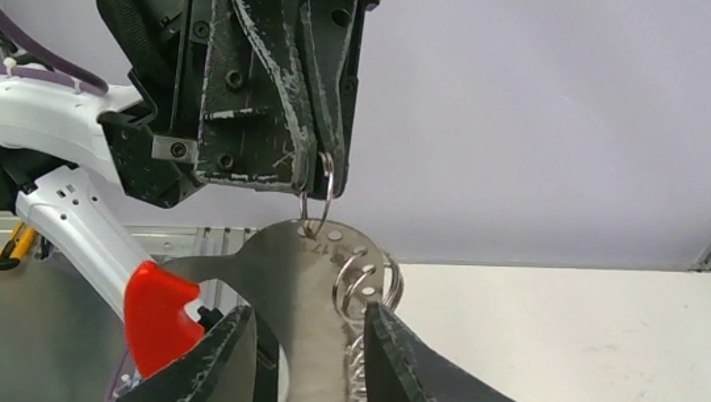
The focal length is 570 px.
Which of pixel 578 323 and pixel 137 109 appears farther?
pixel 578 323

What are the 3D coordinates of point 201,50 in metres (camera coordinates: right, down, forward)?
(-0.063, -0.061, 0.233)

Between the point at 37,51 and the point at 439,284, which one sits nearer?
the point at 37,51

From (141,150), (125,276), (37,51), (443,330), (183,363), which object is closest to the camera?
(183,363)

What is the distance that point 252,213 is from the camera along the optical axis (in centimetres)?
83.7

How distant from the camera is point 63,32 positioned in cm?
64.0

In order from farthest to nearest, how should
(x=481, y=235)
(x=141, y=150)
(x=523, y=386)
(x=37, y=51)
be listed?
(x=481, y=235), (x=523, y=386), (x=37, y=51), (x=141, y=150)

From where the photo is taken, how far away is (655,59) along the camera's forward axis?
0.726 m

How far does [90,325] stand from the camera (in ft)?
2.202

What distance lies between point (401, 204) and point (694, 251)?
0.494 metres

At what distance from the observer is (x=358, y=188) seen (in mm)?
809

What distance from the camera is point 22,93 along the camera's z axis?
16.08 inches

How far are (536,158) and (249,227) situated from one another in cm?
42.3

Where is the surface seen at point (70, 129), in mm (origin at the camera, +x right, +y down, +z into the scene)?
(-203, -51, 394)

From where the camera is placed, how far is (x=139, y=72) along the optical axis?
32.1cm

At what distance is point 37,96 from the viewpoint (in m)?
0.402

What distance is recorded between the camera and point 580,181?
0.833 meters

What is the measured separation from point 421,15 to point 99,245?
16.91 inches

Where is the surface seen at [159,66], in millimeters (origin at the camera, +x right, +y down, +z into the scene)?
(-106, -72, 305)

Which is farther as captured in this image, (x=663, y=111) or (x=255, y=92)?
(x=663, y=111)

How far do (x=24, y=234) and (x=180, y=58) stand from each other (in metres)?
0.661

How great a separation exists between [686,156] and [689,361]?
28.0 cm

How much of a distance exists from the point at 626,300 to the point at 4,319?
32.75 inches
